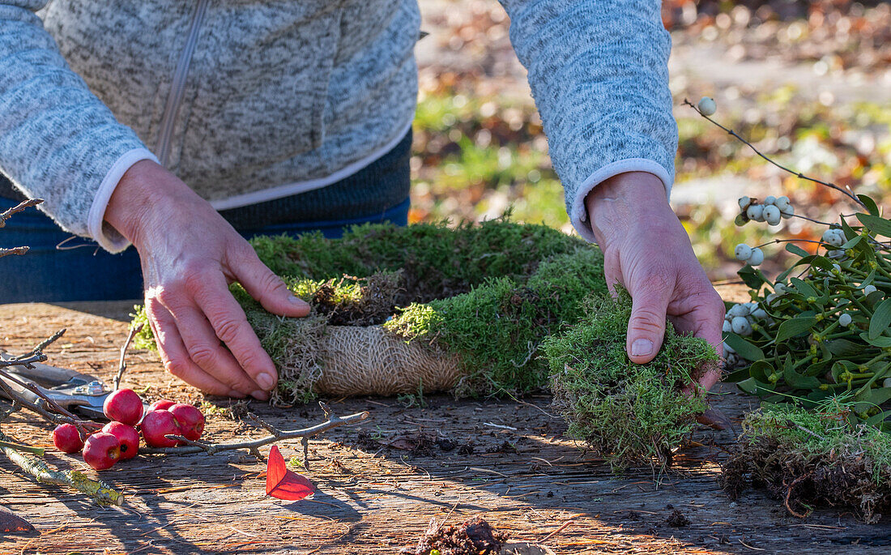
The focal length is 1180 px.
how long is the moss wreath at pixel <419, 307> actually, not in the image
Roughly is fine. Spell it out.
Thirty-three centimetres.
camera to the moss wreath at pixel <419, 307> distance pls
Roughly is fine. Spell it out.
Eighty-two centimetres.
